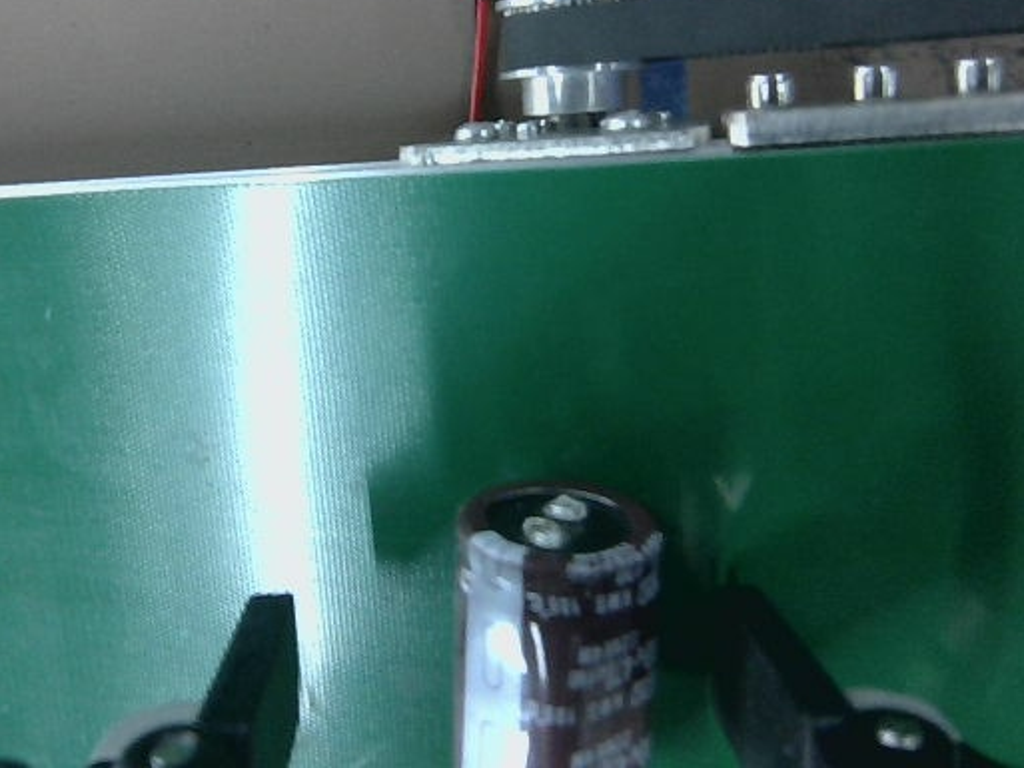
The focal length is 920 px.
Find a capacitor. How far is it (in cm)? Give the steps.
Position in the image: (557, 559)
Edges: (458, 624), (656, 627)
Apparent span = √((656 - 458)² + (627 - 624)²) = 198 px
True span ≈ 3.0 cm
Distance = focal length × true span / apparent span = 920 × 3.0 / 198 = 13.9 cm
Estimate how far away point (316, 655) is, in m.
0.175
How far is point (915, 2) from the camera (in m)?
0.136
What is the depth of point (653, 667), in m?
0.142
